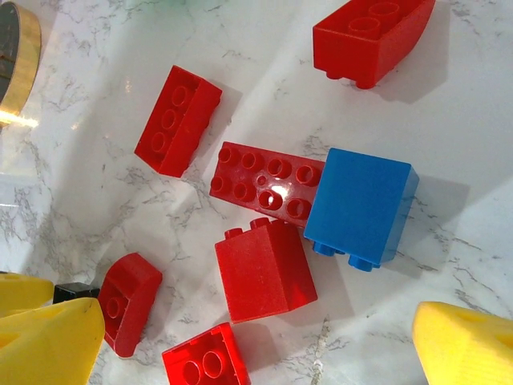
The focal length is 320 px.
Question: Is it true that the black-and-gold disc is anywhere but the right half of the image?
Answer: yes

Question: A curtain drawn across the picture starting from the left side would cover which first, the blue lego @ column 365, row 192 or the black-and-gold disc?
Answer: the black-and-gold disc

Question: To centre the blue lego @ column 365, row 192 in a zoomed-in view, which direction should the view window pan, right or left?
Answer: right

